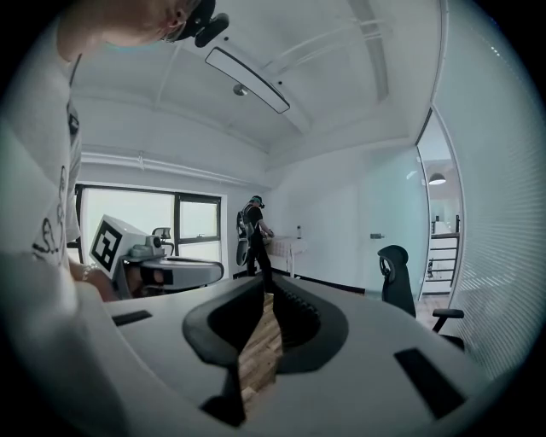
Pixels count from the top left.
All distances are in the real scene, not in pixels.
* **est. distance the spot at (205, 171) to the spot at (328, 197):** 2.1 m
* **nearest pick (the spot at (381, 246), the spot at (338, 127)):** The spot at (381, 246)
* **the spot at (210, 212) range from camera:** 2.6 m
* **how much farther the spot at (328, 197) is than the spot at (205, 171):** 0.4 m
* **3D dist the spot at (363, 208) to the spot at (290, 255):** 1.4 m
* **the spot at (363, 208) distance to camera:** 1.8 m
